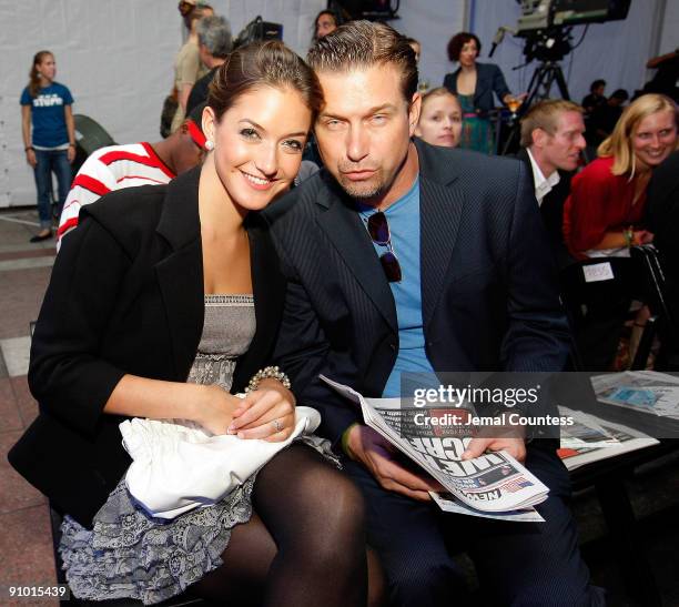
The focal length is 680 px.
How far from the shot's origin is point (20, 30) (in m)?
7.20

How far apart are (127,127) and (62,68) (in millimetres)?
907

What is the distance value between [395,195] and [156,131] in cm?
690

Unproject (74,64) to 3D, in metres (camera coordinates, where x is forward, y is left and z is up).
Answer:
(7.55, 2.93, 2.64)

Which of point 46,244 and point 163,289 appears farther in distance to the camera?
point 46,244

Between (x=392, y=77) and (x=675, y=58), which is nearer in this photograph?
(x=392, y=77)

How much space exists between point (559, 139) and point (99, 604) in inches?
139

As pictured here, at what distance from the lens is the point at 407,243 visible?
1.95 m

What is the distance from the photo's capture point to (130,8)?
7.59 m

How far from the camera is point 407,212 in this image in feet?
6.50

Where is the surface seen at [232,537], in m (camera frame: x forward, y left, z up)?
(1.52, 0.24, -0.52)

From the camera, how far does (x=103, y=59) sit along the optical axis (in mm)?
7668

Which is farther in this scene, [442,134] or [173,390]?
[442,134]

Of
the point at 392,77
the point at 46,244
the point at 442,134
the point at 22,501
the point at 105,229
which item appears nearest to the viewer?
the point at 105,229

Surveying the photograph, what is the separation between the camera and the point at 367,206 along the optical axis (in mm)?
2006

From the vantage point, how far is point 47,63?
6.82 meters

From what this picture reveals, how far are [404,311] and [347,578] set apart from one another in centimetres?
78

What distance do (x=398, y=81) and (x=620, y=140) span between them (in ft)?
8.33

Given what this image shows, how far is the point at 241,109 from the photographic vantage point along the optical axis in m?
1.63

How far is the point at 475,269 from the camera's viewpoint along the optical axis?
1.90 metres

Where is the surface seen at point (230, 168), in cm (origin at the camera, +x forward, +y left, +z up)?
(167, 27, 33)

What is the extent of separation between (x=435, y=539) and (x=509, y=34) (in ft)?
31.5

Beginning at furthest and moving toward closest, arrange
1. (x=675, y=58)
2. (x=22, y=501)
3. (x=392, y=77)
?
1. (x=675, y=58)
2. (x=22, y=501)
3. (x=392, y=77)
